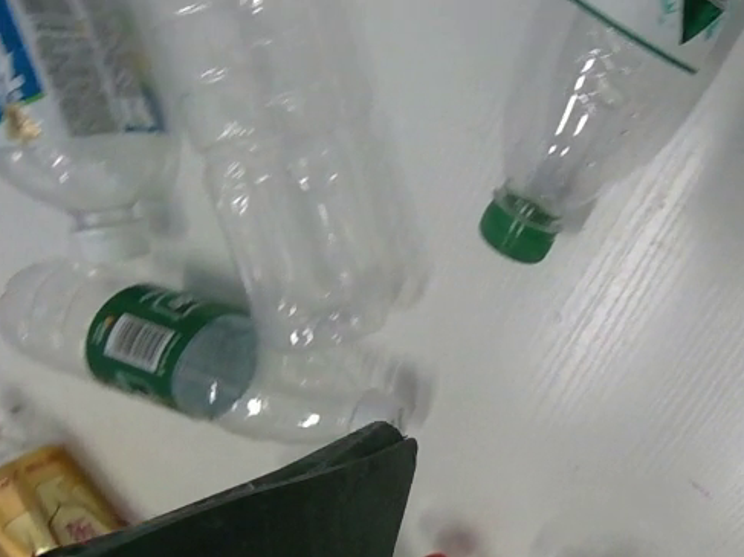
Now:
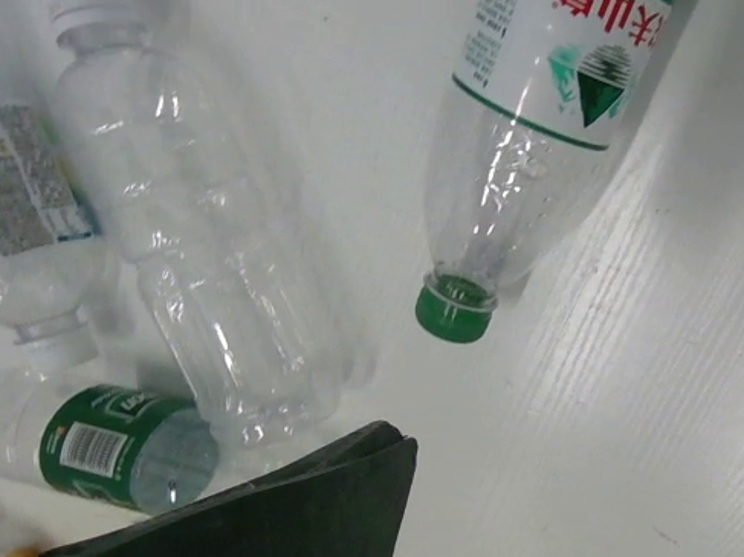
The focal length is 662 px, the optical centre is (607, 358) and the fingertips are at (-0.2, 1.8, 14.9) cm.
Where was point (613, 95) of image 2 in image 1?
[712, 14]
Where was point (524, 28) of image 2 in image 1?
out of view
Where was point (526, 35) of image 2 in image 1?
out of view
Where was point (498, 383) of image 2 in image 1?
[548, 315]
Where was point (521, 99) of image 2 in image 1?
[621, 8]
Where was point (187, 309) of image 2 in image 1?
[250, 203]
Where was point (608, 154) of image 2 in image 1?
[694, 81]
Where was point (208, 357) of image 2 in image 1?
[266, 255]
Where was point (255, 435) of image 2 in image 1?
[304, 339]
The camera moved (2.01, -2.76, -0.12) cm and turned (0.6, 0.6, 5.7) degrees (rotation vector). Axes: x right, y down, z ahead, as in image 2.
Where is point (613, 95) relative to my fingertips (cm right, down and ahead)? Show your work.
In image 1: (712, 14)
Lens distortion: small
Without the rotation = (712, 14) rotated by (-0.6, -0.6, -5.7) degrees = (670, 15)
Disparity in y = 15 - 95 = -80 px
Pixels from centre = 15 - 358 = -343 px
Depth = (focal length * move down - pixels from centre * move ahead) / disparity = (662 * (-2.76) - (-343) * (-0.12)) / (-80) = (-1827.12 - 41.16) / (-80) = -1868.28 / (-80) = 23.4 cm
Right of the camera = (x - centre x) * depth / focal length = (613 - 607) * 23.4 / 662 = 0.2 cm
Down from the camera = (y - centre y) * depth / focal length = (95 - 358) * 23.4 / 662 = -9.3 cm
Offset = (right, down, depth) - fingertips = (0.2, -9.3, 23.4) - (-0.2, 1.8, 14.9) = (0.4, -11.1, 8.5) cm
If I closed now, would that point be between the fingertips? no
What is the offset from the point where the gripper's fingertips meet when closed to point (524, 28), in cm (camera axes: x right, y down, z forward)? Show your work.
In image 1: out of view, so can't triangulate
Depth ≈ 20.9 cm
Right of the camera = (x - centre x) * depth / focal length = (524 - 607) * 20.9 / 662 = -2.6 cm
Down from the camera = (y - centre y) * depth / focal length = (28 - 358) * 20.9 / 662 = -10.4 cm
Offset = (right, down, depth) - fingertips = (-2.6, -10.4, 20.9) - (-0.2, 1.8, 14.9) = (-2.4, -12.2, 6.0) cm
If I closed now, would that point be between the fingertips? no
